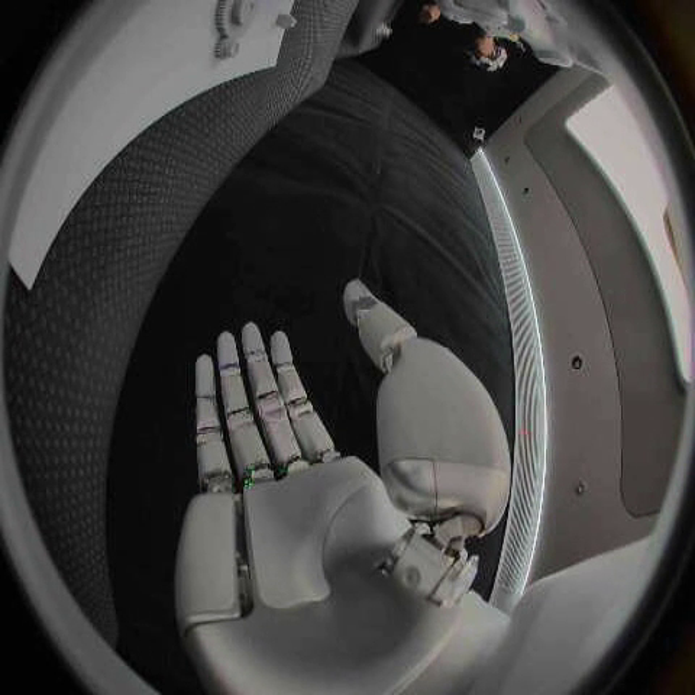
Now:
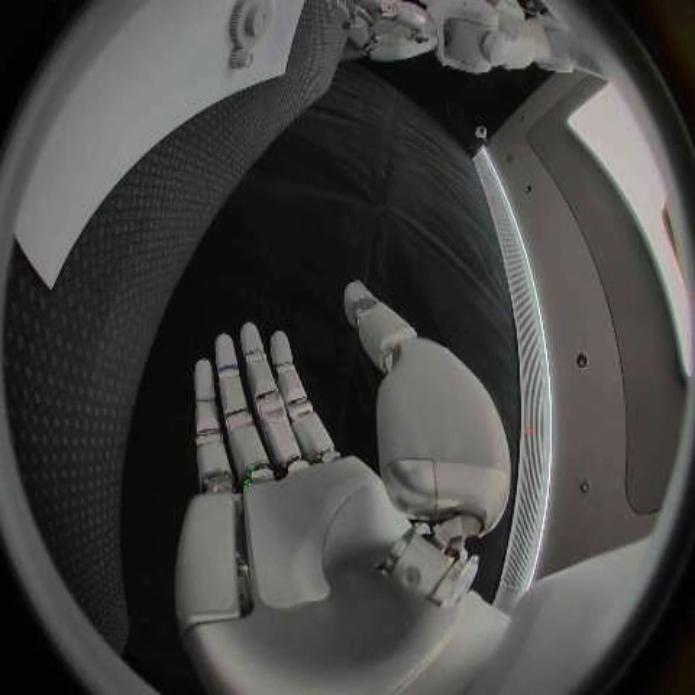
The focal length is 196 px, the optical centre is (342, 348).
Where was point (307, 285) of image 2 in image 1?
[300, 284]
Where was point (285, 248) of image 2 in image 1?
[278, 245]
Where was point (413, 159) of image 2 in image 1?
[410, 159]
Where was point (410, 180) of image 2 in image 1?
[406, 179]
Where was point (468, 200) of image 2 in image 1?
[465, 200]
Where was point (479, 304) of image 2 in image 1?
[475, 305]
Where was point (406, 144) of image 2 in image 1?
[403, 143]
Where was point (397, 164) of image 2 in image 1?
[393, 163]
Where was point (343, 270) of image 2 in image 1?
[337, 268]
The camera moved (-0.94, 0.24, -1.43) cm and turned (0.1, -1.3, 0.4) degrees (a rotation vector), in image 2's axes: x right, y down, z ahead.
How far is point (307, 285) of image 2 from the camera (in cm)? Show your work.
Same point in image 1: (300, 284)
Lens distortion: too large to triangulate
Depth: about 67.2 cm
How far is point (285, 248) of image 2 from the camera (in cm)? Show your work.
Same point in image 1: (278, 245)
Lens distortion: too large to triangulate
Depth: about 67.0 cm
